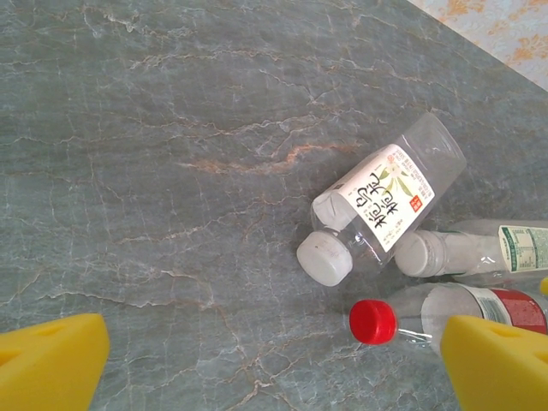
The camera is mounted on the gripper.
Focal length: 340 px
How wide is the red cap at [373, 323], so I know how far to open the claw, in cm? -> 3.4 cm
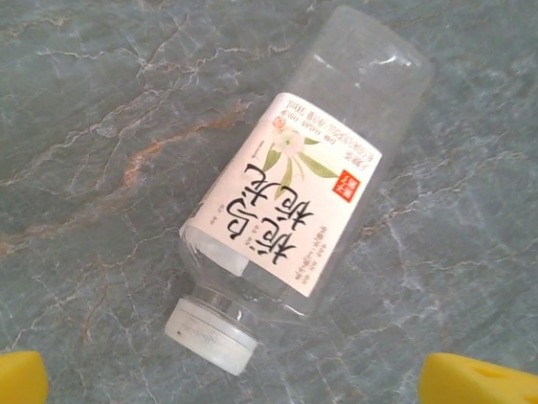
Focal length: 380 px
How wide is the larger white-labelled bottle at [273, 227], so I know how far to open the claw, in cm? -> 6.7 cm
